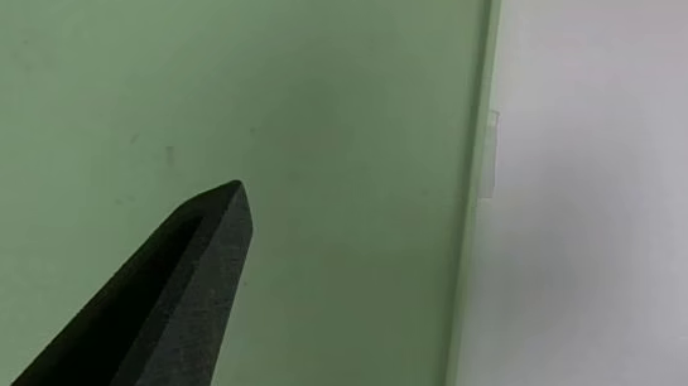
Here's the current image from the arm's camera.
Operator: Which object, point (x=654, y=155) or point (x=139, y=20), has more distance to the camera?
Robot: For point (x=654, y=155) versus point (x=139, y=20), the deeper object is point (x=139, y=20).
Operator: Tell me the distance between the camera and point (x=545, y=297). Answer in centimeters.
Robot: The depth of point (x=545, y=297) is 26.1 centimeters.
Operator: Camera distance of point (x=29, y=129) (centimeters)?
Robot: Along the camera's viewing axis, point (x=29, y=129) is 31.5 centimeters out.
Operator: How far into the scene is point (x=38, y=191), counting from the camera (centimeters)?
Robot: The image puts point (x=38, y=191) at a depth of 30.9 centimeters.
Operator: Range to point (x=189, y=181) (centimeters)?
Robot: Seen from the camera, point (x=189, y=181) lies at a depth of 29.7 centimeters.
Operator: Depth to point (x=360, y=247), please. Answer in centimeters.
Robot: Relative to the camera, point (x=360, y=247) sits at a depth of 27.8 centimeters.
